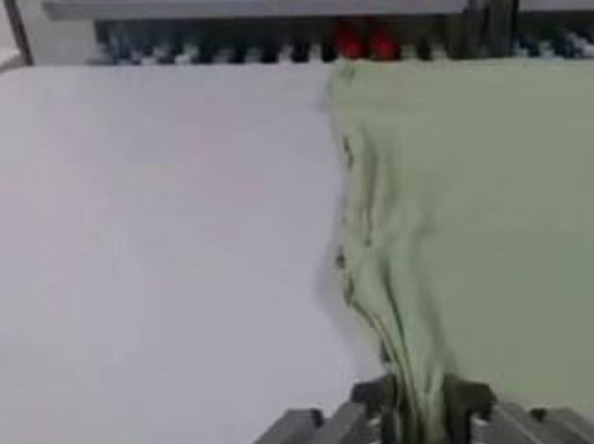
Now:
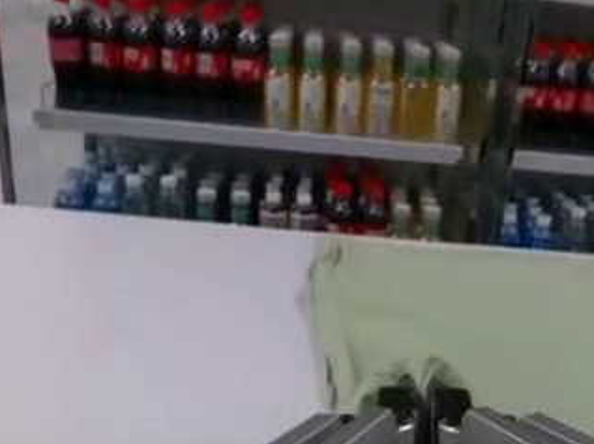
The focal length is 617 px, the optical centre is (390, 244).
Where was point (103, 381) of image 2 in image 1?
[156, 178]
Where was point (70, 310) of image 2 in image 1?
[117, 136]
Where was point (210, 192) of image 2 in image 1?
hidden
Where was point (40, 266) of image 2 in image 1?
[84, 110]
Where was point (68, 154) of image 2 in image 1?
[83, 45]
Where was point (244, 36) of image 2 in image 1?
out of view
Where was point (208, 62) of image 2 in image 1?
out of view
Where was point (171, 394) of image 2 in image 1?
[212, 182]
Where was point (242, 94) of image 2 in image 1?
out of view
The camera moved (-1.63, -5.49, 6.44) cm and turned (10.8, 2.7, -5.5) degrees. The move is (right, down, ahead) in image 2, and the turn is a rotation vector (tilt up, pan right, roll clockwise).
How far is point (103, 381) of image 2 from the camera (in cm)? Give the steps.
Match in image 1: (156, 178)
Lens distortion: small
With the camera's turn undone = (156, 178) rotated by (-10.8, -2.7, 5.5) degrees = (126, 270)
Disparity in y = 270 - 381 = -111 px
Pixels from centre = 270 - 244 = 26 px
Depth = (focal length * move down - pixels from centre * move ahead) / disparity = (617 * (-5.49) - 26 * 6.44) / (-111) = (-3387.33 - 167.44) / (-111) = -3554.77 / (-111) = 32.0 cm
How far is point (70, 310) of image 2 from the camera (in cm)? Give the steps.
Match in image 1: (117, 136)
Lens distortion: small
With the camera's turn undone = (117, 136) rotated by (-10.8, -2.7, 5.5) degrees = (93, 225)
Disparity in y = 225 - 310 = -85 px
Pixels from centre = 225 - 244 = -19 px
Depth = (focal length * move down - pixels from centre * move ahead) / disparity = (617 * (-5.49) - (-19) * 6.44) / (-85) = (-3387.33 - (-122.36)) / (-85) = -3264.97 / (-85) = 38.4 cm
